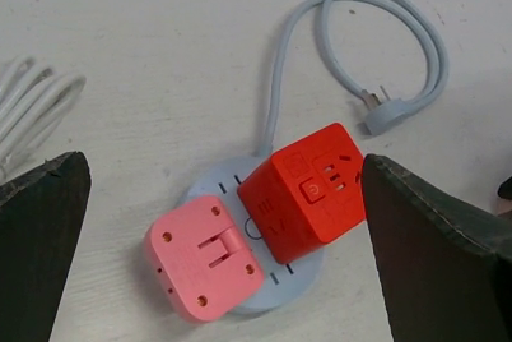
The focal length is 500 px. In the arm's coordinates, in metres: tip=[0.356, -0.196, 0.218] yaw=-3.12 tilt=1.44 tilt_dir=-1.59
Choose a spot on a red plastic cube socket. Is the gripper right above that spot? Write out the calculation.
Red plastic cube socket: at (303, 200)
Spot straight below the gripper: (120, 294)
Error right in the image ~ 0.083 m
Error up in the image ~ 0.040 m
Image right, in the arm's axes = (cos(yaw), sin(yaw)) = (cos(-3.12), sin(-3.12)) = (-1.000, -0.022)
Image up, in the arm's axes = (-sin(yaw), cos(yaw)) = (0.022, -1.000)
Move = error right * image right + error up * image up = 0.083 * (-1.000, -0.022) + 0.040 * (0.022, -1.000) = (-0.082, -0.042) m
Goal = tip + move = (0.356, -0.196) + (-0.082, -0.042) = (0.274, -0.238) m
Distance to move = sqrt((-0.082)**2 + (-0.042)**2) = 0.092 m
Lined up (within 0.02 m)? 0.092 >= 0.02, so no
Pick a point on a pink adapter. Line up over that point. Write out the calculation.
Pink adapter: at (204, 263)
Spot straight below the gripper: (120, 294)
Error right in the image ~ 0.038 m
Error up in the image ~ 0.011 m
Image right, in the arm's axes = (cos(yaw), sin(yaw)) = (cos(-3.12), sin(-3.12)) = (-1.000, -0.022)
Image up, in the arm's axes = (-sin(yaw), cos(yaw)) = (0.022, -1.000)
Move = error right * image right + error up * image up = 0.038 * (-1.000, -0.022) + 0.011 * (0.022, -1.000) = (-0.038, -0.012) m
Goal = tip + move = (0.356, -0.196) + (-0.038, -0.012) = (0.318, -0.208) m
Distance to move = sqrt((-0.038)**2 + (-0.012)**2) = 0.040 m
Lined up before moving (within 0.02 m)? 0.040 >= 0.02, so no
